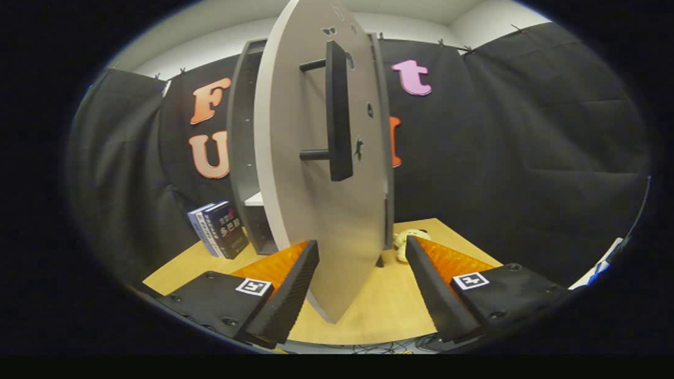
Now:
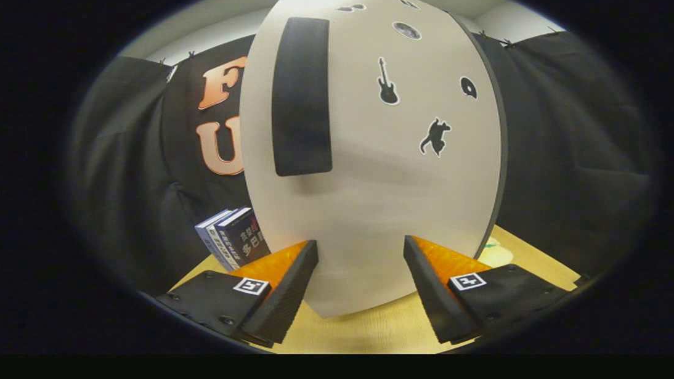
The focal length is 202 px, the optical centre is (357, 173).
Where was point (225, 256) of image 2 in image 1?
[207, 237]
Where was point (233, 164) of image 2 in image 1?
[219, 169]
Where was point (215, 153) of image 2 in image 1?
[204, 160]
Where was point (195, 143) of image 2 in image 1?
[188, 152]
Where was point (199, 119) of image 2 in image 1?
[191, 132]
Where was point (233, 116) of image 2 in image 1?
[219, 130]
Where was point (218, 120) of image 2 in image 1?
[206, 133]
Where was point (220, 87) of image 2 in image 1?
[207, 105]
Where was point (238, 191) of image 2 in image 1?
[222, 191]
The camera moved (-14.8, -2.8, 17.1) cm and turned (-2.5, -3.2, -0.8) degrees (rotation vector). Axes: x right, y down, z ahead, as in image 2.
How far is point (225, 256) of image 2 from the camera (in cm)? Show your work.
Match in image 1: (207, 237)
Lens distortion: too large to triangulate
Estimated depth ≈ 38.3 cm
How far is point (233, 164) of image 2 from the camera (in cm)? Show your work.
Match in image 1: (219, 169)
Lens distortion: too large to triangulate
Estimated depth ≈ 73.8 cm
